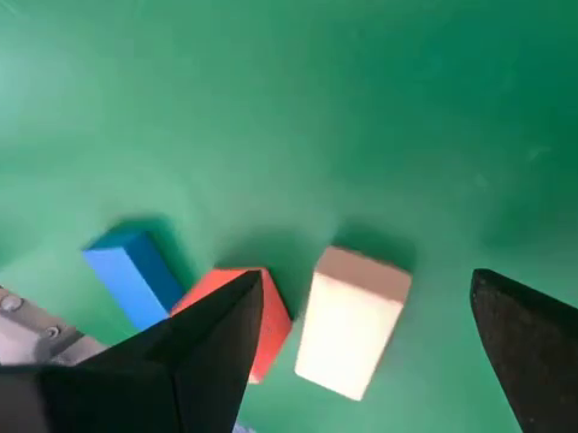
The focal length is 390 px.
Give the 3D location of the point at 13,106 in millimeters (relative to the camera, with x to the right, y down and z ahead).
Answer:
(-104, -42, 158)

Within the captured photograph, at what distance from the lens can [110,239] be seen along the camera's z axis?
171mm

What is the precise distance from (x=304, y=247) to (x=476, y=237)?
0.056 m

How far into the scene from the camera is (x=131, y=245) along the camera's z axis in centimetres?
16.0

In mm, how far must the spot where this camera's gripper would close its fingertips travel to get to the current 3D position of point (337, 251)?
19

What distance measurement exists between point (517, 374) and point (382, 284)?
44mm

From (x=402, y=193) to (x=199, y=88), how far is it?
6.5cm

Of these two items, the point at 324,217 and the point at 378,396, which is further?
the point at 378,396

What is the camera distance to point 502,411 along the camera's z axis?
0.135 m

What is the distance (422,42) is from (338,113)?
0.026m

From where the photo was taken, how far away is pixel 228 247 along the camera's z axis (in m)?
0.151

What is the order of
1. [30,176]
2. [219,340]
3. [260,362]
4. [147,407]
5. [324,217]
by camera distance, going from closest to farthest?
[147,407], [219,340], [324,217], [260,362], [30,176]

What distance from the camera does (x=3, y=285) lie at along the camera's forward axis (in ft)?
0.914

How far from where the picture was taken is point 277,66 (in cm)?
9.9

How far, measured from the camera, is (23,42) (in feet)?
0.445

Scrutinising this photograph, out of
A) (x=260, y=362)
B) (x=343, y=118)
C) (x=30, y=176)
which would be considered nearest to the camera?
(x=343, y=118)

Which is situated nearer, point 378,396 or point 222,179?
point 222,179

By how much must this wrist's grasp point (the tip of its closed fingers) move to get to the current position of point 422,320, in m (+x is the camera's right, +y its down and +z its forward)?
(0.023, 0.016, 0.020)

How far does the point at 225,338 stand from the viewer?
7.9cm

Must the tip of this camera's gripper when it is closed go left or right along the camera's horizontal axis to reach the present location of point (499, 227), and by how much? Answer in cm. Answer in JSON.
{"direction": "right", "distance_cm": 3.3}

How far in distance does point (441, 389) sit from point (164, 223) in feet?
0.413

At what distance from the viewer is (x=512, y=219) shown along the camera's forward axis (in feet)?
0.305

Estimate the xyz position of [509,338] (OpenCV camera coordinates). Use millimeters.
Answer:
(48, 27, 80)

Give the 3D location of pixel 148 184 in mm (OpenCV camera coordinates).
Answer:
(-52, -12, 150)

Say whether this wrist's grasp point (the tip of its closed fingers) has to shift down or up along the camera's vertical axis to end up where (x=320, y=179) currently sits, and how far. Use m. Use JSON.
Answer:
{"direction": "up", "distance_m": 0.029}

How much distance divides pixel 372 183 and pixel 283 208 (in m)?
0.033

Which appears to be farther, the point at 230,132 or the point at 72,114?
the point at 72,114
